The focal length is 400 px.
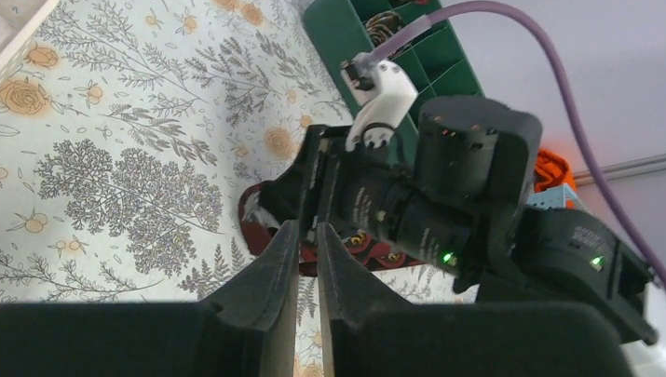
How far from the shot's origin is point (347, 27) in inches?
18.94

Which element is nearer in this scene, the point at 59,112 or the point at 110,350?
the point at 110,350

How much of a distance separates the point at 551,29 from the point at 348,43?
0.41m

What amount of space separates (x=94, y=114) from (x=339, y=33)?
11.77 inches

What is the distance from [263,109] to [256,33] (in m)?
0.10

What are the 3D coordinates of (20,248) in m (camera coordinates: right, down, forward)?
(-0.221, 0.042, 0.272)

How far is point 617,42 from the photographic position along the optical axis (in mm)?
683

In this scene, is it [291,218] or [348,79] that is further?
[291,218]

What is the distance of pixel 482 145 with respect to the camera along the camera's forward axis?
0.23 meters

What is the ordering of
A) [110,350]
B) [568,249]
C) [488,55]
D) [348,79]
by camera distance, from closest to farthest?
[110,350], [568,249], [348,79], [488,55]

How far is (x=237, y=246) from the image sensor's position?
0.39 m

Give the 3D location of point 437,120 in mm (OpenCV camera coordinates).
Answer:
(61, -40, 236)

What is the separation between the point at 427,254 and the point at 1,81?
1.076 ft

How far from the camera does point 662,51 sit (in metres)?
0.68

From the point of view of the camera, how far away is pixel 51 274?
0.28m

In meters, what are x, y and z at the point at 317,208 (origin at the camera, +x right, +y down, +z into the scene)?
(-0.014, 0.017, 0.331)

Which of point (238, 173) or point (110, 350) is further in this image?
point (238, 173)

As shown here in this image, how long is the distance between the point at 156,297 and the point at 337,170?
185mm

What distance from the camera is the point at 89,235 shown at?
303mm

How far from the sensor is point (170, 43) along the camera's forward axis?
0.39 metres

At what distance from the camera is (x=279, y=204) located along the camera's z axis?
36.1 centimetres

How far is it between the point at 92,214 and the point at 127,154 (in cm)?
5.9

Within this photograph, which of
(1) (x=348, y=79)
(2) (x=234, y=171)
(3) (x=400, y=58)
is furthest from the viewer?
(3) (x=400, y=58)
